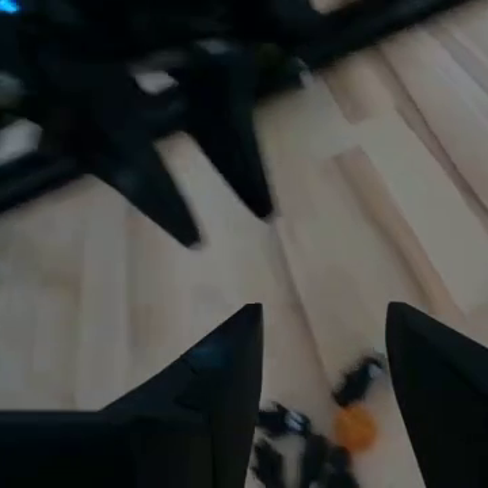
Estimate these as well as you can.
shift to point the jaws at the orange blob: Right 31 mm, then down 122 mm
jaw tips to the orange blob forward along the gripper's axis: 102 mm
